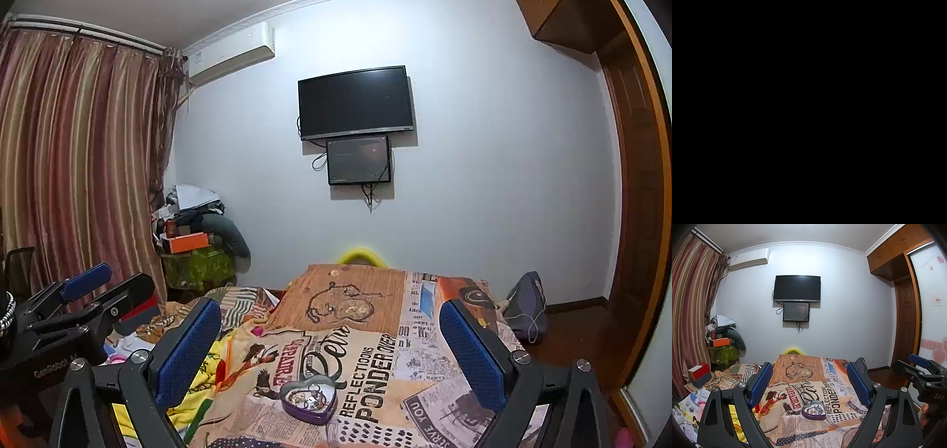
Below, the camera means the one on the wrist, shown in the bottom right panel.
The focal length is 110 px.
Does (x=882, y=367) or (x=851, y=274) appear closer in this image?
(x=851, y=274)

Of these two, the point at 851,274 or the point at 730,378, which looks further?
the point at 851,274

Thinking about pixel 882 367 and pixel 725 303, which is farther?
pixel 882 367

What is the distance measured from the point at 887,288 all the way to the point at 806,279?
1805mm

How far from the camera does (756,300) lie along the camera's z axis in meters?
1.55

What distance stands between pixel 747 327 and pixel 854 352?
194.4cm

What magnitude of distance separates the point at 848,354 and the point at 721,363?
2.15 m

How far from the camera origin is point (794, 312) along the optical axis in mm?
1553

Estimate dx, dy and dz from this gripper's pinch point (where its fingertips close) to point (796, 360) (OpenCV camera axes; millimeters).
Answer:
(-127, 197, 826)

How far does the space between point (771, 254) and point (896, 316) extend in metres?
2.85

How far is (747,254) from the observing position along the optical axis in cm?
129.5

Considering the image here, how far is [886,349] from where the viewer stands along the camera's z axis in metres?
1.86

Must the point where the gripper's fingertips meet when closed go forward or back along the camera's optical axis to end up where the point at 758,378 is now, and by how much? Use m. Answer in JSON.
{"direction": "back", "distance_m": 0.040}

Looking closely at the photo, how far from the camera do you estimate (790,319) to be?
5.120ft

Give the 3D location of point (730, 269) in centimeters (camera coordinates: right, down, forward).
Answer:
(-163.3, -134.6, 137.8)

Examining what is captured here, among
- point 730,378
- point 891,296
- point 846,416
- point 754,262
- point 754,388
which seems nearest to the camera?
point 754,388

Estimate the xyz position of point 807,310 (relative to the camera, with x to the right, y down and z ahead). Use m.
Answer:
(-0.031, -0.378, 1.569)

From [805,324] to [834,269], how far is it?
1115 mm

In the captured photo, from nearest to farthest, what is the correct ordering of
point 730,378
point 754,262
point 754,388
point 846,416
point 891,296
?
point 754,388
point 846,416
point 730,378
point 754,262
point 891,296

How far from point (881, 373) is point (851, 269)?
2.18 meters

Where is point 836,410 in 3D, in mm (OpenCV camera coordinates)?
(118, 337, 378)

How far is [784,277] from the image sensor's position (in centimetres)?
148.2

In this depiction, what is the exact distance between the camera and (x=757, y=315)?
1.58 meters

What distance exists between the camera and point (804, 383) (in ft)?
1.97

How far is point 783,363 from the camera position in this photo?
2.810 feet

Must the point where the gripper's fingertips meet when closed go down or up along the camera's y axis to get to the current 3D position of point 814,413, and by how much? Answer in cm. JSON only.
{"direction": "down", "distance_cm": 28.0}

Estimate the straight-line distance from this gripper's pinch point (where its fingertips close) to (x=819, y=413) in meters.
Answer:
0.35
